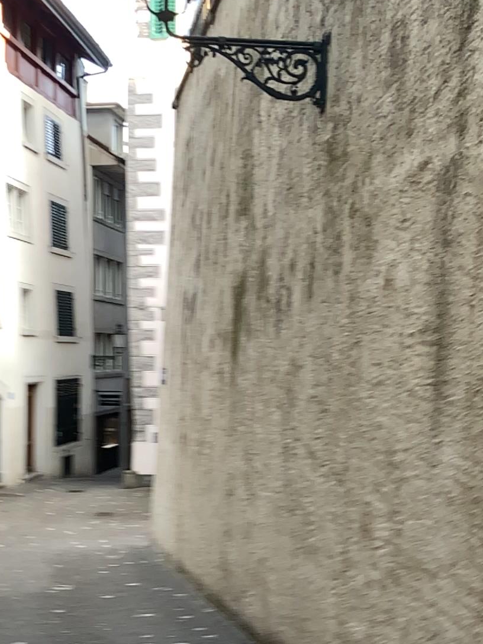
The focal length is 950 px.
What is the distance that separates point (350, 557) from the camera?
465 cm

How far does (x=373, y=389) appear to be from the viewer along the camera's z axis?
14.6ft

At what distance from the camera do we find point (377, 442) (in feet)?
14.3

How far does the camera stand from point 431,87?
157 inches

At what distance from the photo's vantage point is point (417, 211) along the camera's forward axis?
4.05 meters

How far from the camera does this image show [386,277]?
4378mm

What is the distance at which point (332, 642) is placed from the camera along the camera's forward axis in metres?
4.85
